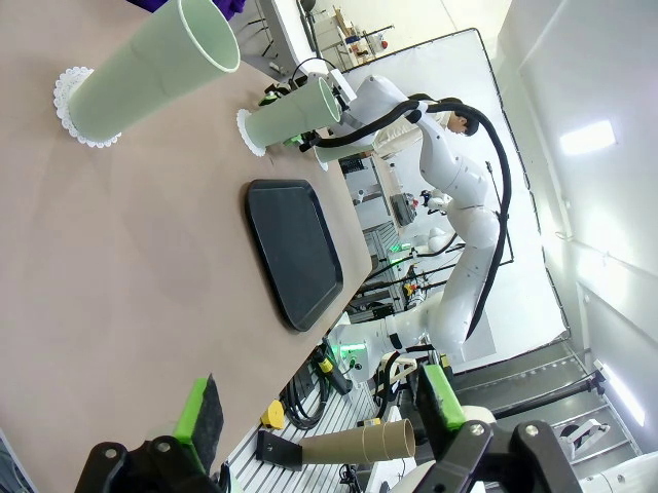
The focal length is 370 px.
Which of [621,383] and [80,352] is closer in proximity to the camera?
[80,352]

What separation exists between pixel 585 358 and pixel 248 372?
5.151m

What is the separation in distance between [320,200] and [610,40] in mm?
3223

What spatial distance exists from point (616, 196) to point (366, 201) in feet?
8.523

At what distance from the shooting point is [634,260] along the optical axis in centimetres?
271.5

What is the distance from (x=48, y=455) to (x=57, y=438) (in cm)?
1.5

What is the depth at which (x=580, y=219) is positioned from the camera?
3.682 meters

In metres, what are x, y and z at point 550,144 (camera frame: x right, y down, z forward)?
(2.811, -1.355, 3.853)

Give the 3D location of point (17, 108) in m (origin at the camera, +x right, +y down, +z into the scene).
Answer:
(-0.250, -0.121, 0.217)

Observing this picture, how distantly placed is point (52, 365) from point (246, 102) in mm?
668

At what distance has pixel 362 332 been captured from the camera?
3.387 feet

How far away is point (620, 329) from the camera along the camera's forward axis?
3192mm

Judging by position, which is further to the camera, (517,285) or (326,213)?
(517,285)

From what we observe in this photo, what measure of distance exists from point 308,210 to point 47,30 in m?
0.695

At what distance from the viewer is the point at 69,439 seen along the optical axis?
19.6 centimetres

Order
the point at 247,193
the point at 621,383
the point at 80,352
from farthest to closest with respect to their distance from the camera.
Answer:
the point at 621,383 → the point at 247,193 → the point at 80,352

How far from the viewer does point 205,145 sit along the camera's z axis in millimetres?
522

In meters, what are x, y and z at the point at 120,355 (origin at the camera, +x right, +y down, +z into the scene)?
(-0.167, 0.084, 0.272)

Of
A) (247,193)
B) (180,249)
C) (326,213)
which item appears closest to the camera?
(180,249)

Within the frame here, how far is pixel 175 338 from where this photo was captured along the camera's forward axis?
0.344 meters

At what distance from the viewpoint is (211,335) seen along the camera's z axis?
0.400m

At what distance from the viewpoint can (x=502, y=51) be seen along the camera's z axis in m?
4.051
